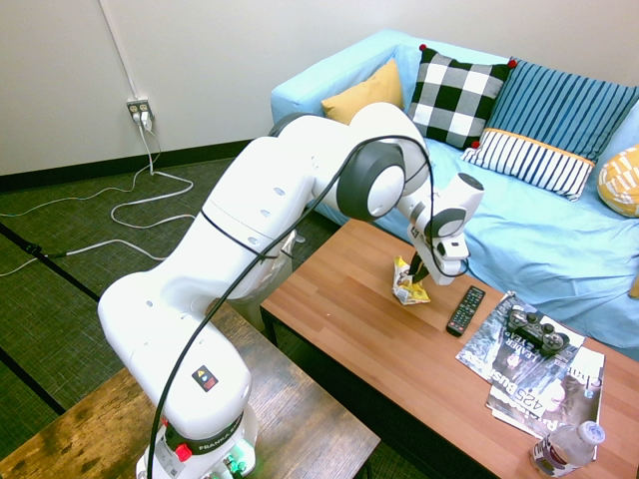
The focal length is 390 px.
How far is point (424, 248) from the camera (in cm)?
100.4
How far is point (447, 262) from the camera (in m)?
0.92
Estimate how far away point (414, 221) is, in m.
0.85
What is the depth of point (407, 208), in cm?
85.4
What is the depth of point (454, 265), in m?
0.92
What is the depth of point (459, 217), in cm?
82.6
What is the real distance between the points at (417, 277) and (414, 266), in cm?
3.5
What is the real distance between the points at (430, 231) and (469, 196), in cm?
11.5
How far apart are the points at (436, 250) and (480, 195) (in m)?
0.17
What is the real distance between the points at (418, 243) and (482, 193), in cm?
22.8
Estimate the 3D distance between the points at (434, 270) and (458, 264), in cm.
6.2
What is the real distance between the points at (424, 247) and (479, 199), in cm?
20.1
